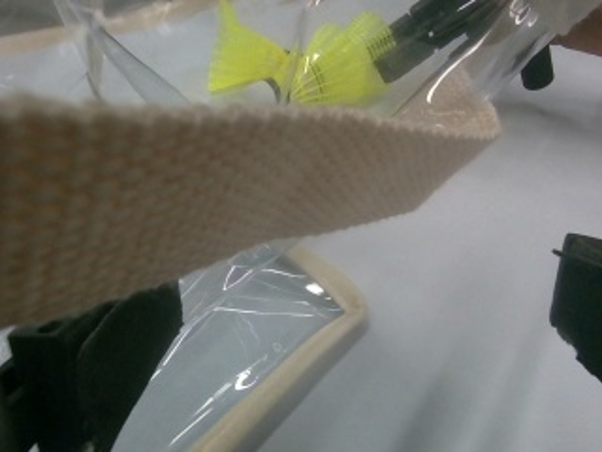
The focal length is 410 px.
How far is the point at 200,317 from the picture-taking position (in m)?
0.168

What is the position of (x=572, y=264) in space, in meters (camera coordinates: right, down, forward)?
(0.055, 0.008, 0.079)

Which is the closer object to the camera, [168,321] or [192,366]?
[168,321]

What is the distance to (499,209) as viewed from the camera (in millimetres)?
234

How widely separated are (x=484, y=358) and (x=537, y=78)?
0.854 feet

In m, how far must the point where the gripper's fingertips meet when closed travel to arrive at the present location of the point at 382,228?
0.109

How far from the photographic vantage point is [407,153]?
6.5 cm

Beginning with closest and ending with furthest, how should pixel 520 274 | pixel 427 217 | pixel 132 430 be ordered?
pixel 132 430, pixel 520 274, pixel 427 217

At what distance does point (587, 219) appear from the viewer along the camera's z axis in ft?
0.762

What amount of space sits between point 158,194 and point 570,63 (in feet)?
1.645

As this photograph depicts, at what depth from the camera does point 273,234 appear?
6.3cm

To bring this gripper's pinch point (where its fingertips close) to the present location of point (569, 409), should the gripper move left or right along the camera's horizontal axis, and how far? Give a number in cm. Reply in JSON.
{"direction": "right", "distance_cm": 8.7}

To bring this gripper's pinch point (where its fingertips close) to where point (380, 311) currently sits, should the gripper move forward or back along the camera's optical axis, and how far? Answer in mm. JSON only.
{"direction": "forward", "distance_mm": 67}

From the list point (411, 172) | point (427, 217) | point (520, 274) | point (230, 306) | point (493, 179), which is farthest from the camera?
point (493, 179)

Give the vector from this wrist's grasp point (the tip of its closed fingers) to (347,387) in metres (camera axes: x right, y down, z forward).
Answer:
(0.002, 0.053, 0.041)

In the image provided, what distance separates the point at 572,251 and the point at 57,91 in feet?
1.140

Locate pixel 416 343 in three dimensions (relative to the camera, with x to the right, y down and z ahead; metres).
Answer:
(0.049, 0.049, 0.169)

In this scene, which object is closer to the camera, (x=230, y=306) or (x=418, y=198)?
(x=418, y=198)

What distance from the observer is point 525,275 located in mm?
198

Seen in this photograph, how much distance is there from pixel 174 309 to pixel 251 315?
0.089m

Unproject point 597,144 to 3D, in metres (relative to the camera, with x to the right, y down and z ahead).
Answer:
(0.225, -0.062, 0.295)

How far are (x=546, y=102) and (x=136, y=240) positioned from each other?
0.389 meters

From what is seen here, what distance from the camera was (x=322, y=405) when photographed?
0.149 metres

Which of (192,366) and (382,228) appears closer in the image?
(192,366)

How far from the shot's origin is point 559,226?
0.739 ft

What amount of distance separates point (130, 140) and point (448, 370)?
6.43 inches

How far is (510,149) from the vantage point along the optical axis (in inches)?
11.07
